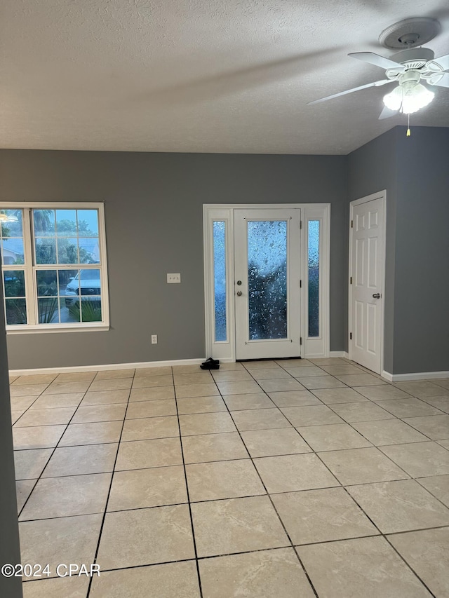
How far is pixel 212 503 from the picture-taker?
1.95 meters

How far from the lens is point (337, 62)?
2.50m

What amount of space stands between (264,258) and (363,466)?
2902mm

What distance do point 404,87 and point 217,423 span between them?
8.58 feet

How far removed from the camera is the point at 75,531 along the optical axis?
1.77 metres

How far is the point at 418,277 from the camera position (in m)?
3.85

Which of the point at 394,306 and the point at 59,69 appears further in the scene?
the point at 394,306

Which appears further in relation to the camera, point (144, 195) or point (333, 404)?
point (144, 195)

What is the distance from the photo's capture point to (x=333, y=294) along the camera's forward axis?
488 cm

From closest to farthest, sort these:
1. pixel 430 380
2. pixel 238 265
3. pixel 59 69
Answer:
pixel 59 69 → pixel 430 380 → pixel 238 265

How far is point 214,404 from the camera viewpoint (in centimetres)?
337

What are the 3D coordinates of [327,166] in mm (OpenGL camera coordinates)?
(1293, 1668, -4715)

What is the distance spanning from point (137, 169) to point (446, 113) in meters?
3.19

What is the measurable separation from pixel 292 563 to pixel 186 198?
382 cm

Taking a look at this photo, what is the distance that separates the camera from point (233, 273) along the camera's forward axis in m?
4.66

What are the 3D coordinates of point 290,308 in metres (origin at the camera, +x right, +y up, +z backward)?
(0.85, -0.12, -4.82)

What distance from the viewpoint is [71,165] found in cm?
428

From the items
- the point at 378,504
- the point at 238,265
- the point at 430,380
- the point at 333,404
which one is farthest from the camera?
the point at 238,265

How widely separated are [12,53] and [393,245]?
11.5 ft

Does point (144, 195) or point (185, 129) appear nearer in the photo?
point (185, 129)

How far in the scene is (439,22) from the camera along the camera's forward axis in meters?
2.08

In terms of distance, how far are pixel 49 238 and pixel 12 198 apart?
56 cm

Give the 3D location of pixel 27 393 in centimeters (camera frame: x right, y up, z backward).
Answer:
(-197, -95, -374)
